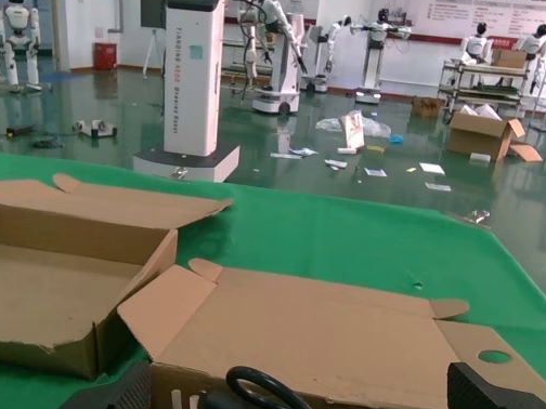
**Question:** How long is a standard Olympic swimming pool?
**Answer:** An Olympic swimming pool is 50 metres long.

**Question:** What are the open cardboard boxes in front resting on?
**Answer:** They are resting on a green covering.

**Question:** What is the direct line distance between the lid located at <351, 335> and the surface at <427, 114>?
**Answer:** around 6.47 metres

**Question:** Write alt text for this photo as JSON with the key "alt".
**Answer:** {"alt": "Open cardboard boxes on a green surface, with several robots and scattered litter on a shiny green floor behind."}

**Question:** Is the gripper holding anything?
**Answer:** No object can be clearly seen held between the two black fingers at the bottom edge.

